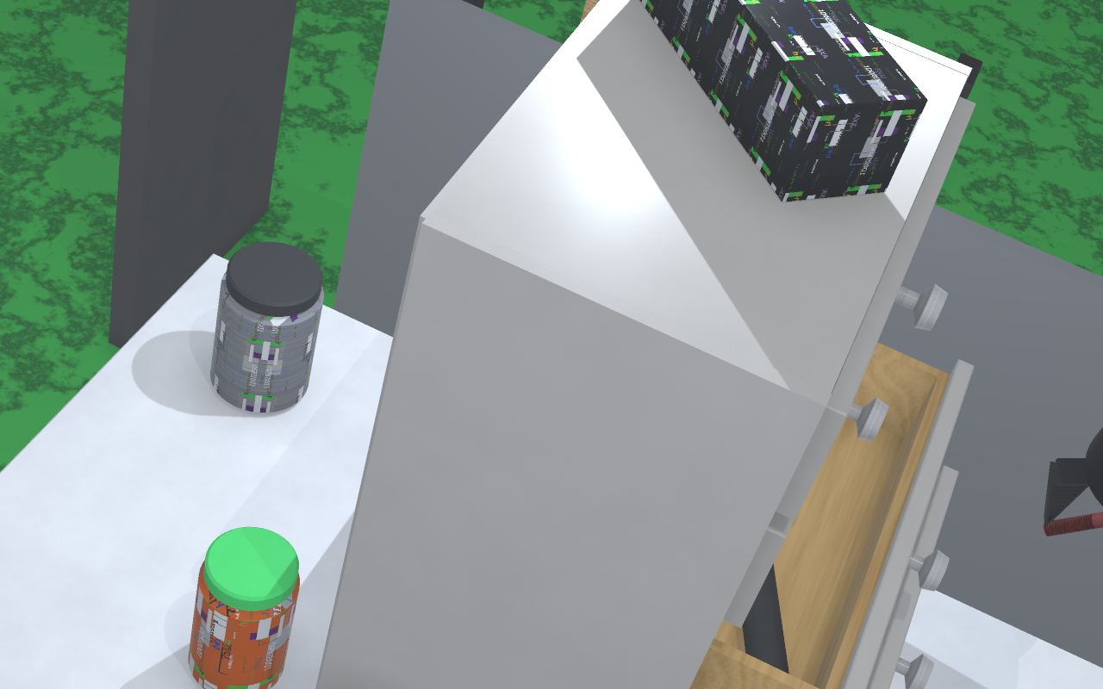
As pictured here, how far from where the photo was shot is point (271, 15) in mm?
2523

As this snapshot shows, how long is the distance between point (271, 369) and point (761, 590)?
47.5cm

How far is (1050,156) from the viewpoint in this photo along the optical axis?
11.706 feet

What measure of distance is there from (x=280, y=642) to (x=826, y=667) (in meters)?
0.38

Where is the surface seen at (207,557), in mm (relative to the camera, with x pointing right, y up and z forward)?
(-230, -143, 1128)

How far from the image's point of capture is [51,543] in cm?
125.2

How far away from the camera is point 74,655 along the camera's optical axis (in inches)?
46.81

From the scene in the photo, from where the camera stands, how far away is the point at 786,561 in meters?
1.12

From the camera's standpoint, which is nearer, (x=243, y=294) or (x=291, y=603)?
(x=291, y=603)

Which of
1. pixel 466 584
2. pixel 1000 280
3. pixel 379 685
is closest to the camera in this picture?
pixel 466 584

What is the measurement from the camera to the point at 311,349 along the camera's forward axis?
1368 mm

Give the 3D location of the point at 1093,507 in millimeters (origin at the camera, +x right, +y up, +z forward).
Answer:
(561, -169, 1741)

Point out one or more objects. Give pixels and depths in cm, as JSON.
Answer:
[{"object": "bolt", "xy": [1074, 524], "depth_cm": 128.2}]

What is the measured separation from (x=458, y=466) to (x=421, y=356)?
76mm

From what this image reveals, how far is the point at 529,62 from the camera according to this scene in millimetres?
1686

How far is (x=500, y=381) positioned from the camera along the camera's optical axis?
2.911 ft

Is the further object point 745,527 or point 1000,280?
point 1000,280

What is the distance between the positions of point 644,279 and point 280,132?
7.515ft
